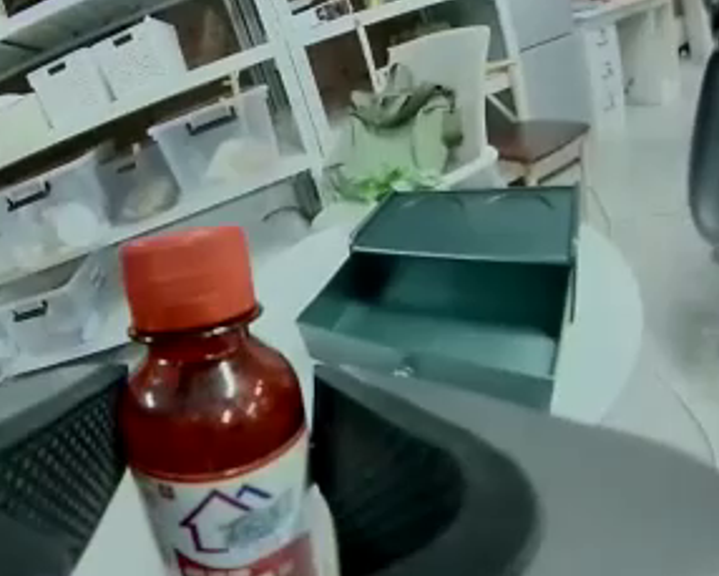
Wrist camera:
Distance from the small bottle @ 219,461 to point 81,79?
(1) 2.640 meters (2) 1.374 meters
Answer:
2
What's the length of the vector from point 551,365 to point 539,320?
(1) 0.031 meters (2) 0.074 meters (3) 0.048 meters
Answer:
3
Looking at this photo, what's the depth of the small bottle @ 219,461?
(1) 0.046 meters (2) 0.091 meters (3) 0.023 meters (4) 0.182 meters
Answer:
2
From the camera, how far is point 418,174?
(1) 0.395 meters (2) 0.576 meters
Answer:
2
